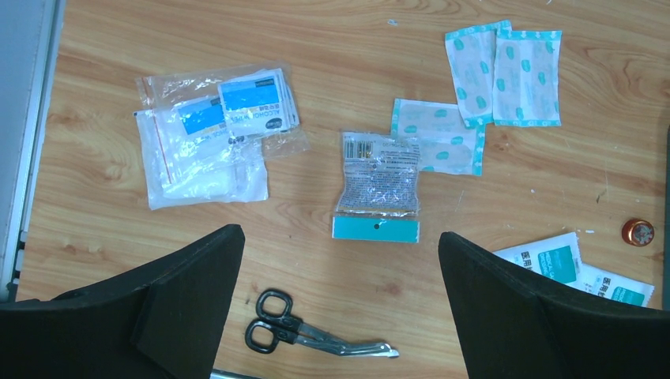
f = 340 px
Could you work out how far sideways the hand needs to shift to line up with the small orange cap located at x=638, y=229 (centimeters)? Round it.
Just about 28 cm right.

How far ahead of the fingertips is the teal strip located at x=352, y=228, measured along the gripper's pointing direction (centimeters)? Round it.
Roughly 9 cm.

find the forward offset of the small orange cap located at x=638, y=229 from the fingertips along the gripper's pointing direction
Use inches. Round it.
Something like 4 in.

